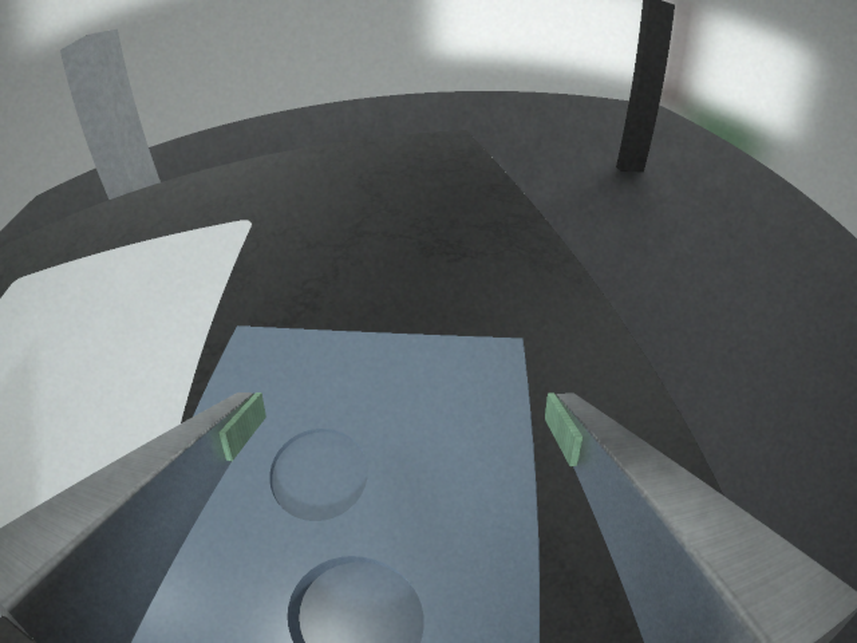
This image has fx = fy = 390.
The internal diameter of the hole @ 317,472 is 0.046 metres.
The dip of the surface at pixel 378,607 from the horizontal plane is 0°.
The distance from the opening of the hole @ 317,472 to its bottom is 0.003 metres.
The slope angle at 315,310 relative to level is 0°.
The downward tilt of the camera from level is 45°.
